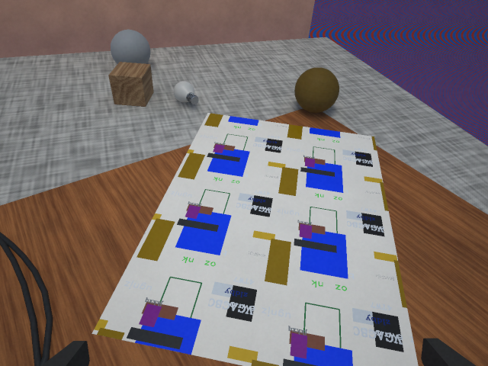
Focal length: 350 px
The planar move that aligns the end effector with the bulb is 82 mm to the left and 77 mm up.
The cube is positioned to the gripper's left.
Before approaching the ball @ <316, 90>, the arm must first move 82 mm to the right and 80 mm up.
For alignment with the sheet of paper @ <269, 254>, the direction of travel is right.
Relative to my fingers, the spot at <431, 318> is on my right.
